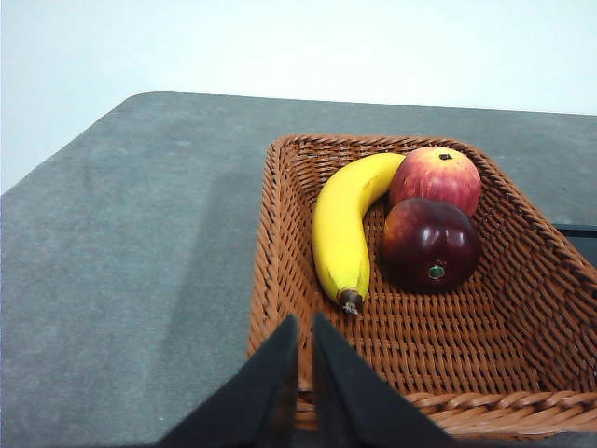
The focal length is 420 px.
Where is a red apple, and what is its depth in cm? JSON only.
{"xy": [437, 176], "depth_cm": 31.1}
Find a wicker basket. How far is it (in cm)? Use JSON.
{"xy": [279, 280], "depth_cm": 23.7}
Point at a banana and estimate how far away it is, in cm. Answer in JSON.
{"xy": [341, 233], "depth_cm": 28.3}
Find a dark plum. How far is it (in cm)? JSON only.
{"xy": [431, 245], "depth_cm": 26.7}
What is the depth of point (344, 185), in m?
0.333
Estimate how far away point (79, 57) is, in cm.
65.8
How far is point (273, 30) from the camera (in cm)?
63.6
